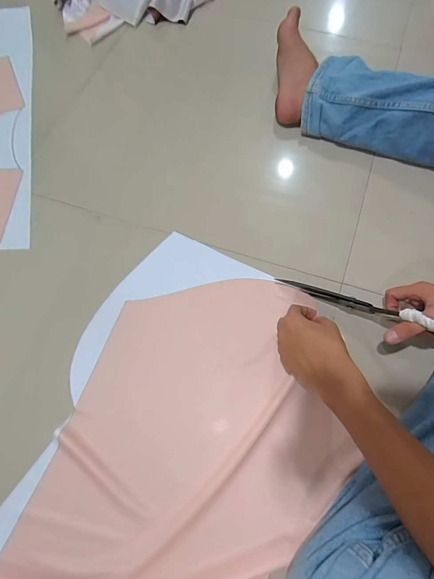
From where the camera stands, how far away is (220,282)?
545 millimetres

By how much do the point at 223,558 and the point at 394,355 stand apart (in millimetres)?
334

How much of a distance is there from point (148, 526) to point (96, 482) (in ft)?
0.28

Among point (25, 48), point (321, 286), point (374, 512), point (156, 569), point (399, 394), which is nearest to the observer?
point (374, 512)

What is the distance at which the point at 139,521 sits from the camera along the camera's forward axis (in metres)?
0.43

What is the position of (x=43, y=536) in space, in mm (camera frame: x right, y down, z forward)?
(-201, 296, 449)

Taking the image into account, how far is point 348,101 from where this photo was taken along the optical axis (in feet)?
1.88

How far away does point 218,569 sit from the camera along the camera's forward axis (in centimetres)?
39.2

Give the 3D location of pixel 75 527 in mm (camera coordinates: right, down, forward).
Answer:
(-164, 287, 447)

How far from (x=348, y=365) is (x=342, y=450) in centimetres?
14.1

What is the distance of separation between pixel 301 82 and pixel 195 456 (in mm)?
647

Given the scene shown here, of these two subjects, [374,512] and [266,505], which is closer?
[374,512]

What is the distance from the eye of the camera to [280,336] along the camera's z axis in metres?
0.44

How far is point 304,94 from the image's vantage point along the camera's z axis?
0.62 meters

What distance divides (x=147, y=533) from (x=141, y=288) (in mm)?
320

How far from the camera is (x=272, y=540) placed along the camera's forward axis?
1.320ft

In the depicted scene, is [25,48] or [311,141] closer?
[311,141]

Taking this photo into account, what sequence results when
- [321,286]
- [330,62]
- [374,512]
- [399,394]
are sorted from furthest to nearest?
[330,62], [321,286], [399,394], [374,512]

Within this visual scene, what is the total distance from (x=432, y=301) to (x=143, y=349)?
40.8cm

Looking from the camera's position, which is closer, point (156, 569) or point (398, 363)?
point (156, 569)

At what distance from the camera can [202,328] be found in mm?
532

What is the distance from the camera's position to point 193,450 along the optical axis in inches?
18.02

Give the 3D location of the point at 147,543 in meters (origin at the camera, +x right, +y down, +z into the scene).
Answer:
(-0.075, 0.297, 0.421)
